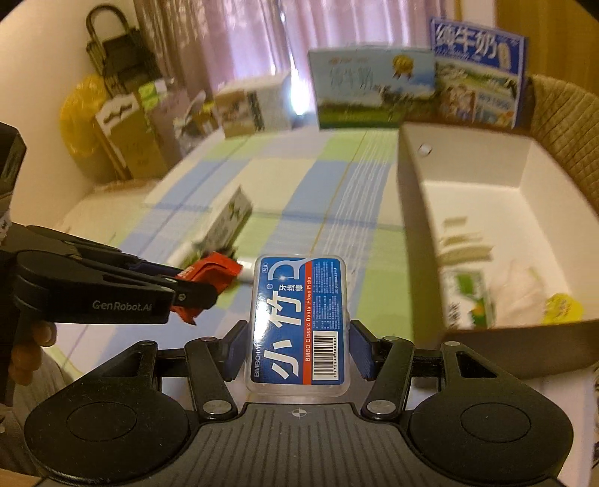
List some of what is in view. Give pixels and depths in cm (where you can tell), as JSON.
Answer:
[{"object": "open cardboard box", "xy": [483, 195], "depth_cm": 38.3}, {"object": "blue label", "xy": [300, 318], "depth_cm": 13.3}, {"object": "green-and-white packet", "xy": [468, 304], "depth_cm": 23.5}, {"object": "candy", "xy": [210, 275]}]

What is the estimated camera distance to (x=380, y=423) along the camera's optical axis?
0.052 meters

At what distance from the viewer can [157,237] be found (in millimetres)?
447

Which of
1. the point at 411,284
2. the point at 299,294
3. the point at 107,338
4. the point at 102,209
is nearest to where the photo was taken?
the point at 299,294

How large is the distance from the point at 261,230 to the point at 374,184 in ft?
0.660

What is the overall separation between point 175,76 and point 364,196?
1.862 m

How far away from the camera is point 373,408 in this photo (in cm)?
5.7

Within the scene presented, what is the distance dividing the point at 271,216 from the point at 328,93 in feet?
1.116

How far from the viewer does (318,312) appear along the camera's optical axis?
134mm

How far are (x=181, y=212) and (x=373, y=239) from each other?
34.4 centimetres

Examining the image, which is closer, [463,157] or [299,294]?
[299,294]

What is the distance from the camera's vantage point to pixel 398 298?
0.967 feet

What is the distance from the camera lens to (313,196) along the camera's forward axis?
0.446 meters

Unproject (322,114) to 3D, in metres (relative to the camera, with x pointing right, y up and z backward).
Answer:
(0.055, 0.335, -0.586)

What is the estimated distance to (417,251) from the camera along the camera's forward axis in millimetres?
255

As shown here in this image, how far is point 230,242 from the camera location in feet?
1.331

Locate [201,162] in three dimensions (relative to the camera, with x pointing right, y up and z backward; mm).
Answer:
(-231, 233, -615)
